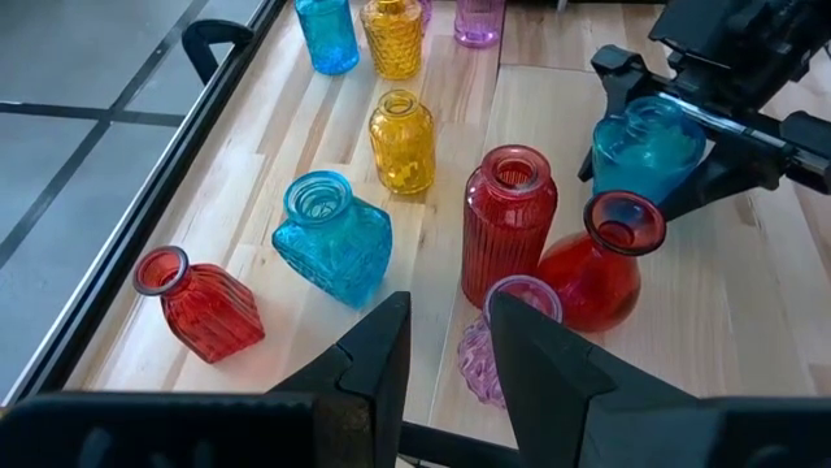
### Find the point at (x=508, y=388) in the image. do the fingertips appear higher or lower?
higher

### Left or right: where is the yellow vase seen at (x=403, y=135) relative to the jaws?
left

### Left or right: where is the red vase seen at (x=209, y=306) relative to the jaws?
left

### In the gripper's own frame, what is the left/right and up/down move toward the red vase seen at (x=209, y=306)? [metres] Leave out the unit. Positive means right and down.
(-0.164, 0.097)

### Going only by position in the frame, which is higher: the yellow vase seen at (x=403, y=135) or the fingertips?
the yellow vase seen at (x=403, y=135)

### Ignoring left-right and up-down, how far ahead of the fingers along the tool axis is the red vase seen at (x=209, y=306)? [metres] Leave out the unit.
0.174

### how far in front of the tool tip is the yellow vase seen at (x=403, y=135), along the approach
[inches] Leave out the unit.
11.2

